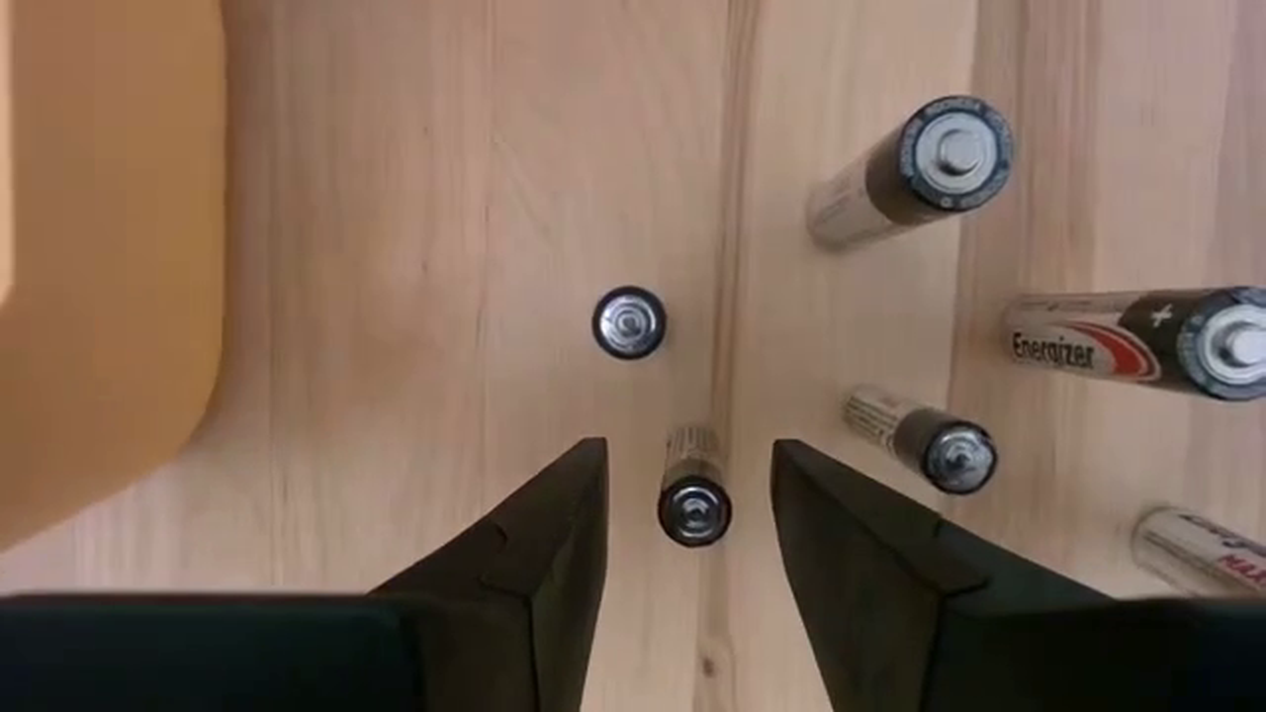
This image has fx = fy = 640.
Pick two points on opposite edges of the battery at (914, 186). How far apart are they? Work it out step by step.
Real size ≈ 1.3 cm
Edge pixels: (880, 141), (939, 218)
Apparent size = √((939 − 880)² + (218 − 141)²) = 97 px
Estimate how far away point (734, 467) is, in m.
0.131
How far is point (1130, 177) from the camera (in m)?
0.122
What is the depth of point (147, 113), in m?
0.106
